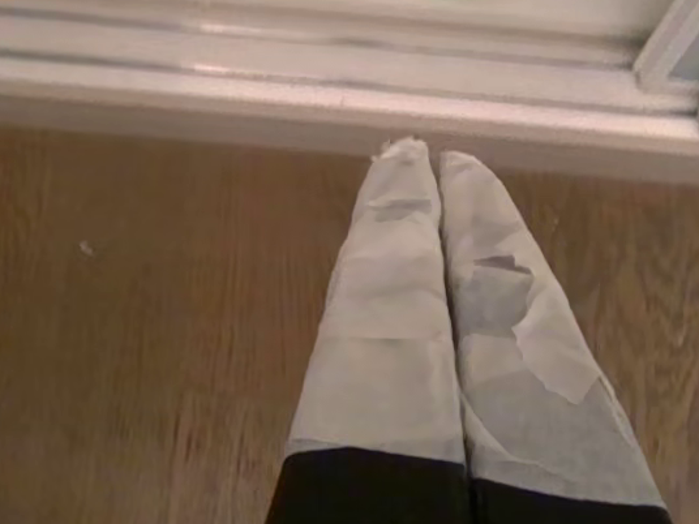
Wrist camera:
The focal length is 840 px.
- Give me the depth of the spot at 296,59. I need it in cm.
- 69.9 cm.
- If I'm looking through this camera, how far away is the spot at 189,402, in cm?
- 67.9 cm.
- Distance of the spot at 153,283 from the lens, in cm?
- 70.6 cm.
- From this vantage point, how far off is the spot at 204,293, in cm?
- 70.5 cm.
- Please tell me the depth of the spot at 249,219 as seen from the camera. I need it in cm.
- 72.7 cm.
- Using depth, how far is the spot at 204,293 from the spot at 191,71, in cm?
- 18.6 cm.
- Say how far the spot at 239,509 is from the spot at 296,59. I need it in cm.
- 36.4 cm.
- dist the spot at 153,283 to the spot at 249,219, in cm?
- 9.7 cm.
